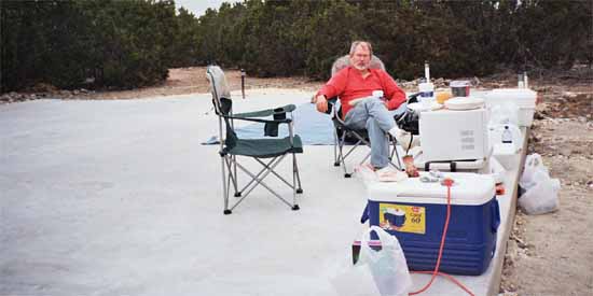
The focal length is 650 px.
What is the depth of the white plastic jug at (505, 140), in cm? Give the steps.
Edges: (489, 138), (522, 138)
Physical span: about 20.8 cm
Span in pixels = 522 - 489 = 33 px
Distance from the camera = focal length * physical span / span in pixels = 650 * 20.8 / 33 = 409.7 cm
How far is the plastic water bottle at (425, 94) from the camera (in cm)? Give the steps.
Edges: (425, 82), (426, 108)
Physical span: about 16.3 cm
Span in pixels = sqrt((426 - 425)^2 + (108 - 82)^2) = 26 px
Distance from the camera = focal length * physical span / span in pixels = 650 * 16.3 / 26 = 407.5 cm
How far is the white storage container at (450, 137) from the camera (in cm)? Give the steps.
Edges: (419, 134), (488, 134)
Physical span: about 33.9 cm
Span in pixels = 488 - 419 = 69 px
Distance from the camera = focal length * physical span / span in pixels = 650 * 33.9 / 69 = 319.3 cm
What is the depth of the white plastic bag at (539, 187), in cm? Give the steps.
Edges: (537, 153), (537, 214)
Physical span: about 34.7 cm
Span in pixels = 214 - 153 = 61 px
Distance from the camera = focal length * physical span / span in pixels = 650 * 34.7 / 61 = 369.8 cm
